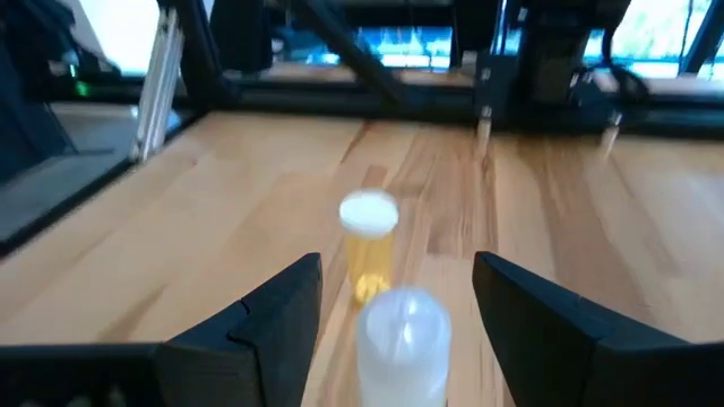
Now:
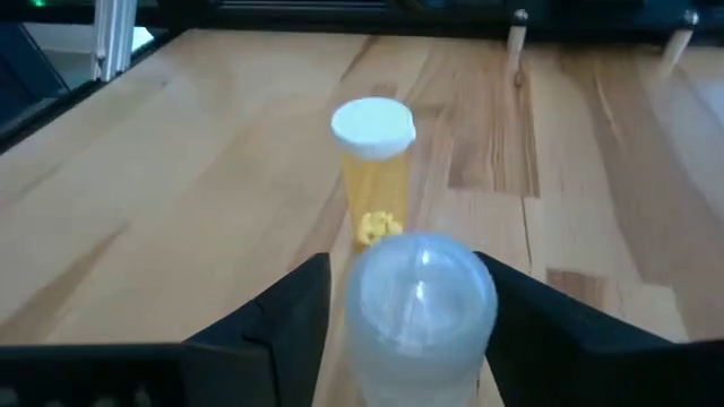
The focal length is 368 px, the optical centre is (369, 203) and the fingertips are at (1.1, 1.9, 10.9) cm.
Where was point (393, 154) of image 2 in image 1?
[380, 235]
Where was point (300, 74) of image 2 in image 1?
[307, 155]
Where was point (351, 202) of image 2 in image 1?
[350, 267]
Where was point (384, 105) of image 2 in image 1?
[375, 201]
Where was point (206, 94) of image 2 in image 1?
[229, 171]
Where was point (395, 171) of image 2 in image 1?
[382, 246]
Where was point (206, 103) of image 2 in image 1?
[229, 179]
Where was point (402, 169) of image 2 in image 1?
[387, 245]
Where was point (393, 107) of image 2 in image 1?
[381, 203]
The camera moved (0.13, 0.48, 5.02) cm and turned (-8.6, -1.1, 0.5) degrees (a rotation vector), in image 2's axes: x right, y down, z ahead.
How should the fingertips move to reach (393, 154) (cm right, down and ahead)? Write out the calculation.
Match in image 1: (380, 235)
Lens distortion: small
With the camera's turn undone = (380, 235) rotated by (8.6, 1.1, -0.5) degrees = (387, 180)
Shift in y = 180 − 154 = 26 px
Pixels from centre = 180 − 203 = -23 px
Depth = (focal length × move down − pixels from centre × move ahead) / shift = (368 × 0.48 − (-23) × 5.02) / 26 = (176.64 − (-115.46)) / 26 = 292.1 / 26 = 11.2 cm
Right of the camera = (x − centre x) × depth / focal length = (393 − 369) × 11.2 / 368 = 0.7 cm
Down from the camera = (y − centre y) × depth / focal length = (154 − 203) × 11.2 / 368 = -1.5 cm
Offset = (right, down, depth) − fingertips = (0.7, -1.5, 11.2) − (1.1, 1.9, 10.9) = (-0.4, -3.4, 0.3) cm
Between the fingers? no
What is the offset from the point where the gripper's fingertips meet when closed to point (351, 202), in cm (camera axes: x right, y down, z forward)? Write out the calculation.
Match in image 1: (350, 267)
Lens distortion: small
With the camera's turn undone = (350, 267) rotated by (8.6, 1.1, -0.5) degrees = (358, 211)
Shift in y = 211 − 202 = 9 px, too small to triangulate
Estimated depth ≈ 14.3 cm
Right of the camera = (x − centre x) × depth / focal length = (351 − 369) × 14.3 / 368 = -0.7 cm
Down from the camera = (y − centre y) × depth / focal length = (202 − 203) × 14.3 / 368 = 0.0 cm
Offset = (right, down, depth) − fingertips = (-0.7, 0.0, 14.3) − (1.1, 1.9, 10.9) = (-1.8, -1.9, 3.4) cm
Between the fingers? no
